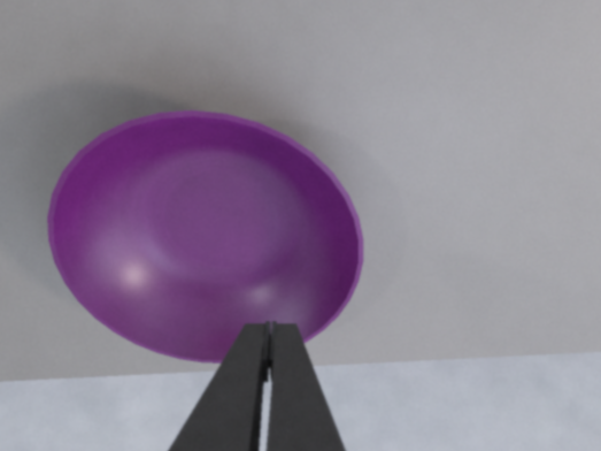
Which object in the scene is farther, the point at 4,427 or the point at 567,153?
the point at 4,427

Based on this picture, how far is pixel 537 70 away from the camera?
0.238m

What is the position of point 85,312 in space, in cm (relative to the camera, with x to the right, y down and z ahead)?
(-17.0, 6.8, 33.1)

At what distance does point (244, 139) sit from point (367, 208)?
99mm

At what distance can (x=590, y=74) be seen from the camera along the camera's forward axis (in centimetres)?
23.9

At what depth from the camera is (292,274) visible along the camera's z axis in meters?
0.298

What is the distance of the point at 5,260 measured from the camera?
303 mm

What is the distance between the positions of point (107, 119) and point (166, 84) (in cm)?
4.3

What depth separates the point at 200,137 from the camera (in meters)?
0.238

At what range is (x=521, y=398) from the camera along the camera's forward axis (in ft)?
2.364

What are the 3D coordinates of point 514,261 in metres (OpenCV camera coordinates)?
(0.164, 0.028, 0.313)

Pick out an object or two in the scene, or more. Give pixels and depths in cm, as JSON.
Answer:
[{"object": "bowl", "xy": [203, 232], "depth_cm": 28.9}]

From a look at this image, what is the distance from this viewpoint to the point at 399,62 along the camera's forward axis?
0.234m

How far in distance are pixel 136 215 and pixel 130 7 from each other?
122 mm

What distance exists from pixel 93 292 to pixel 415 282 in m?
0.229

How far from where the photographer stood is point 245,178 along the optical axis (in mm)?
267
